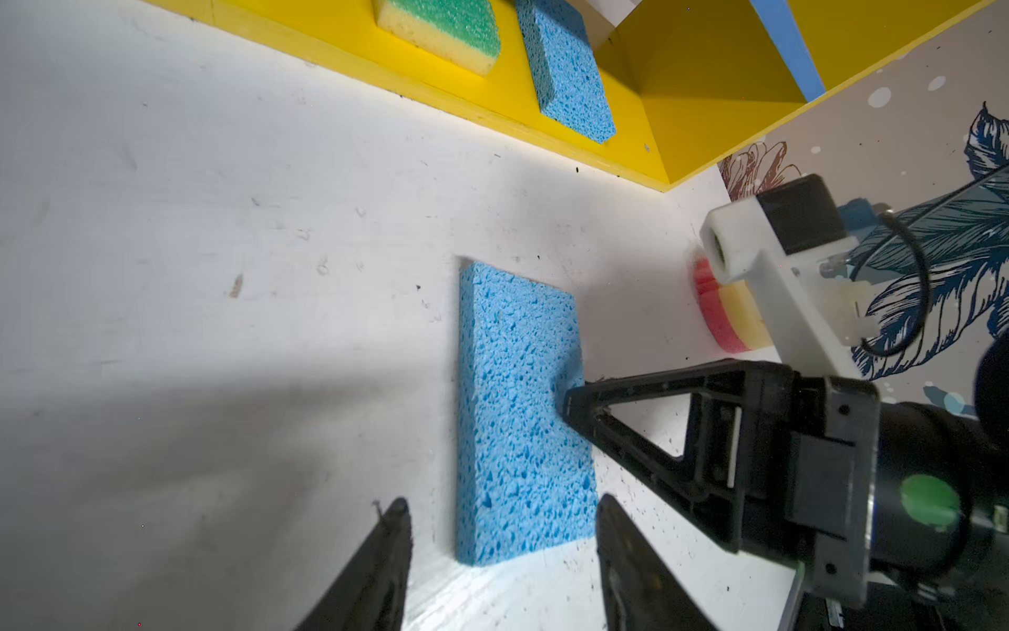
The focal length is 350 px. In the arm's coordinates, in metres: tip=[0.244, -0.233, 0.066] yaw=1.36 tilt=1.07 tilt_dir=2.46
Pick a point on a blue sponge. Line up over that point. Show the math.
Blue sponge: at (517, 383)
Spot straight below the gripper: (408, 501)
Gap right in the picture ≈ 0.042 m
Gap up in the picture ≈ 0.046 m
Picture right, in the arm's axes = (cos(yaw), sin(yaw)) = (cos(1.36), sin(1.36)) = (0.209, 0.978)
Picture up, in the arm's axes = (-sin(yaw), cos(yaw)) = (-0.978, 0.209)
Move = gap right × picture right + gap up × picture up = 0.042 × (0.209, 0.978) + 0.046 × (-0.978, 0.209) = (-0.036, 0.051) m
New position = tip + move = (0.244, -0.233) + (-0.036, 0.051) = (0.208, -0.182) m
Length of the move = √((-0.036)² + 0.051²) = 0.062 m
Lined up already (within 0.02 m)? 0.062 ≥ 0.02, so no
